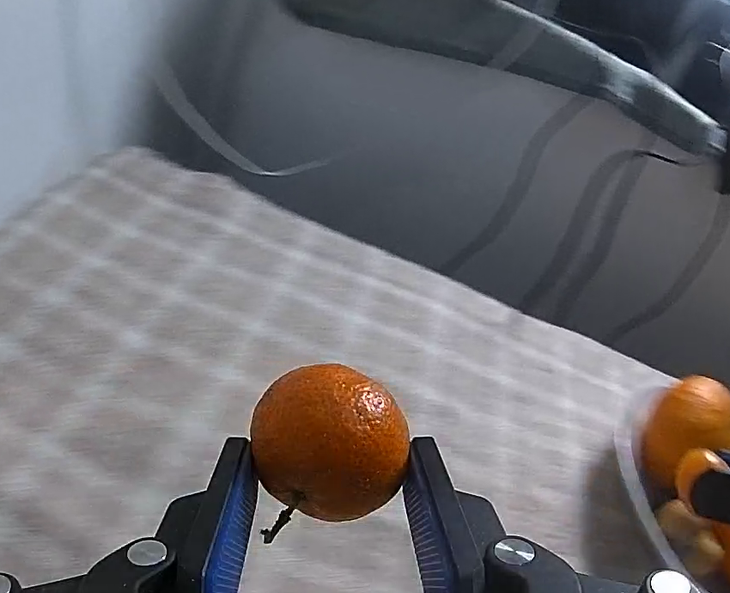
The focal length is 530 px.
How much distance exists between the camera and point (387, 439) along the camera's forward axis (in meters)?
0.106

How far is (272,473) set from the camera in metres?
0.103

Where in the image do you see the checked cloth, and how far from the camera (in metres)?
[15,365], 0.193 metres

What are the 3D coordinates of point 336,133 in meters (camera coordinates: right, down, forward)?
(-0.026, -0.153, 0.480)

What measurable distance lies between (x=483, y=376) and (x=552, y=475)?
0.239ft

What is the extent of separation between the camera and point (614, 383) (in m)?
0.354

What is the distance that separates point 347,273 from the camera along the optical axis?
336mm

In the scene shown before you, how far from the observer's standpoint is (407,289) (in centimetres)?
34.5

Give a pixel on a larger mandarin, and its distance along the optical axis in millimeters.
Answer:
[331, 451], 100 millimeters

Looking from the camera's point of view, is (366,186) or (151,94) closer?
(151,94)

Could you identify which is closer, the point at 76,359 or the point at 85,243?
the point at 76,359

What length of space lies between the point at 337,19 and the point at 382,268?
0.235 metres

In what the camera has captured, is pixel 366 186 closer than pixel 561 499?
No

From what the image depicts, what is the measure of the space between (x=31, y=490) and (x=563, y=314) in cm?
50.8

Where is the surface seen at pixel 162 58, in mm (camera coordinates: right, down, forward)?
(-160, -194, 373)

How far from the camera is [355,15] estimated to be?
1.357 feet

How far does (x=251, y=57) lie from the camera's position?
455mm

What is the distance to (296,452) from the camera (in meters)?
0.101

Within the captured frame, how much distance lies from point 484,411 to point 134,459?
18.5 cm
